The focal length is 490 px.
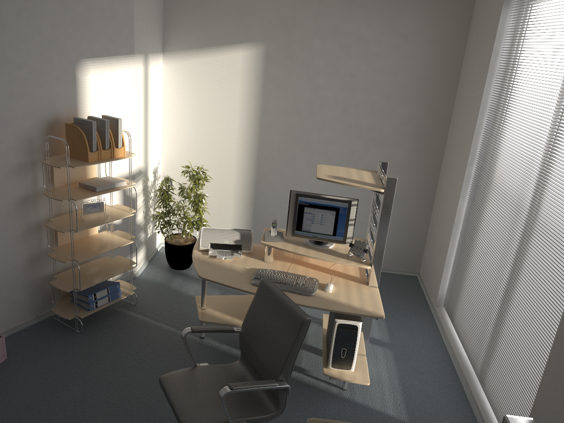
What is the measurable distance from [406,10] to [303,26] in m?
1.00

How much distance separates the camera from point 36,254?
12.8 ft

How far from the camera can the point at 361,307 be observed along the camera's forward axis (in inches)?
130

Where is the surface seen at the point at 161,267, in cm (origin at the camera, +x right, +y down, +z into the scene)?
(-127, 59, 516)

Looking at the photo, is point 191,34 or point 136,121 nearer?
point 136,121

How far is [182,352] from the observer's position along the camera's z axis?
3.83 meters

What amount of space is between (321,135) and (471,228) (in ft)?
5.91

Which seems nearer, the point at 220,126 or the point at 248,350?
the point at 248,350

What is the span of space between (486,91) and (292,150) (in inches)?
78.2

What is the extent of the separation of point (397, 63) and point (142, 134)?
8.50ft

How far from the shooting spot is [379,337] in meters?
4.29

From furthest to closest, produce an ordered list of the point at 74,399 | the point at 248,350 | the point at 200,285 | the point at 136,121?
the point at 200,285, the point at 136,121, the point at 74,399, the point at 248,350

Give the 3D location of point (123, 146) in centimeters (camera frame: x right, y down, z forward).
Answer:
(-127, -52, 391)

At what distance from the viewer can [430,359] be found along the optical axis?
13.3 feet

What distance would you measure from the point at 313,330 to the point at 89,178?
231 centimetres

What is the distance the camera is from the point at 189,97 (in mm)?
5114

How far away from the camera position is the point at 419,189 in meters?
5.24

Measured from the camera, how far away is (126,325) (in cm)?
410

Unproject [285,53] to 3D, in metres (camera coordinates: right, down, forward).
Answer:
(0.04, -1.58, 4.90)

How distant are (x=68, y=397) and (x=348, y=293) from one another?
2.01 meters

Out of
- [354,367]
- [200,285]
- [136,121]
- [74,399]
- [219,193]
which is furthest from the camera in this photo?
[219,193]

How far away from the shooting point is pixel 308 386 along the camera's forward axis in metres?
3.58

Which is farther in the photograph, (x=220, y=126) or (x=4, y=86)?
(x=220, y=126)
